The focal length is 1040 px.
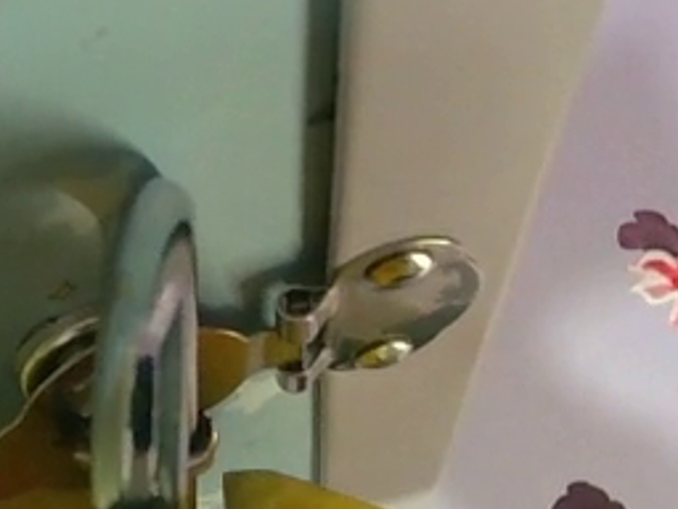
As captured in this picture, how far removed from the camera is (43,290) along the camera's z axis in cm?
7.4

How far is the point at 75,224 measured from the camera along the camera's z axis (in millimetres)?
70

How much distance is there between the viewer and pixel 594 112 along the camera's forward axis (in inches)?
27.08

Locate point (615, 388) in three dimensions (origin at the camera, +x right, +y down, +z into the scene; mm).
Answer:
(159, 76, 664)

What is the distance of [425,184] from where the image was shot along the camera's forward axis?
74mm

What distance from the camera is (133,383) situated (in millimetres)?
60

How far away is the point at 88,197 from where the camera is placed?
68 millimetres

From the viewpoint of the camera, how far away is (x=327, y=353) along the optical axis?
0.086 m

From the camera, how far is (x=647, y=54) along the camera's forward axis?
69.3cm

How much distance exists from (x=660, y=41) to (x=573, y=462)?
0.268 meters

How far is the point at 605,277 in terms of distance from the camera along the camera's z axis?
2.210 feet

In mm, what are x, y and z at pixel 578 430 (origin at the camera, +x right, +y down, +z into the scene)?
(137, 101, 660)

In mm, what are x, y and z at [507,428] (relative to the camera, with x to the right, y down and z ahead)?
(96, 100, 659)
